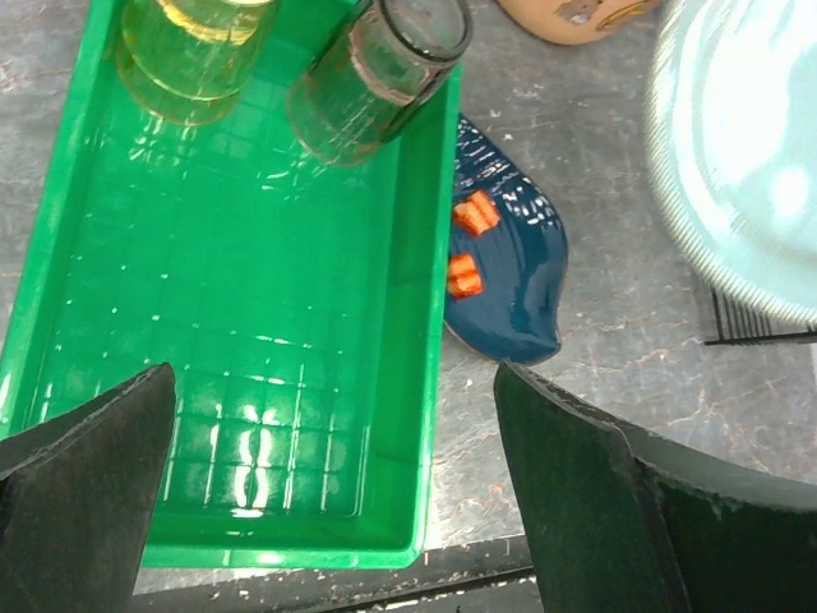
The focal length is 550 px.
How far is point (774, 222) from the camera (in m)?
0.258
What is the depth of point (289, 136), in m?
0.404
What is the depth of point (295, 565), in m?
0.299
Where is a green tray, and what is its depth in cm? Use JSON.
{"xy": [238, 262], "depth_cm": 37.3}
